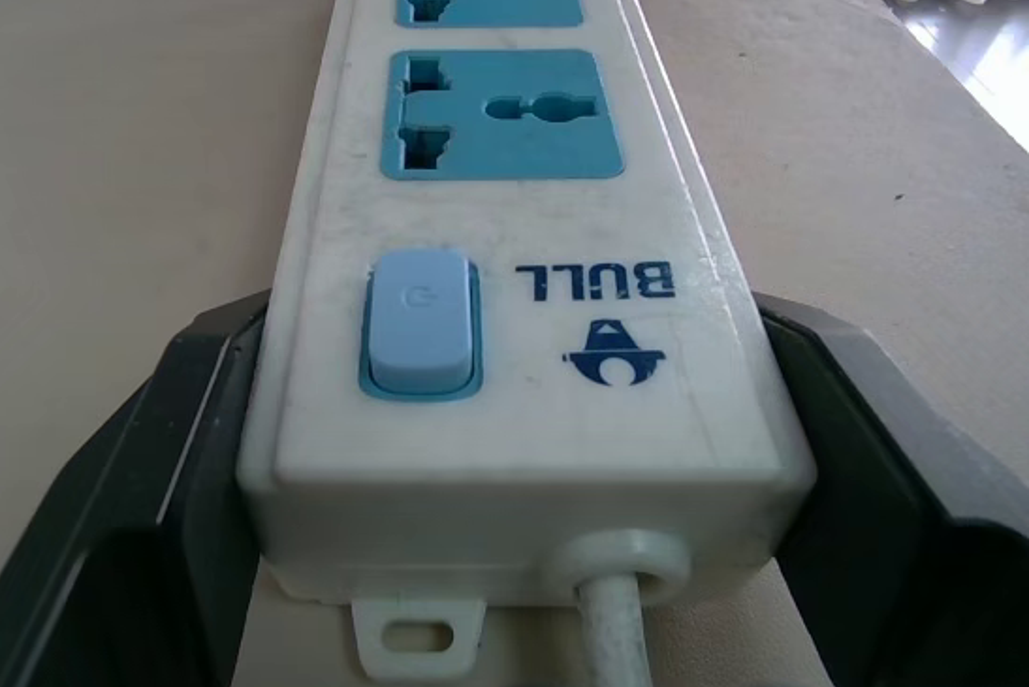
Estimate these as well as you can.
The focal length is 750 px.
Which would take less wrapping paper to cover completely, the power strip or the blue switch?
the blue switch
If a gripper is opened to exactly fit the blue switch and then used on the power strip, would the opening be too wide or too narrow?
too narrow
